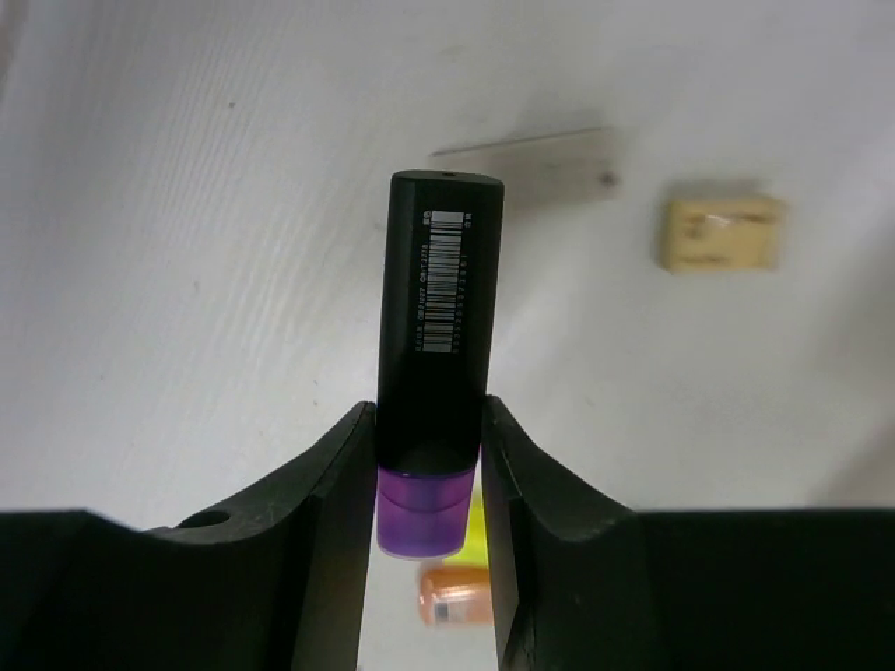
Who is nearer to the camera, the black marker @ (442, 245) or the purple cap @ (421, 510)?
The black marker, by the look of it.
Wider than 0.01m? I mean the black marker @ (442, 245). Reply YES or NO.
YES
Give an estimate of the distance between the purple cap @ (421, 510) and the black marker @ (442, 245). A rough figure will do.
Approximately 3in.
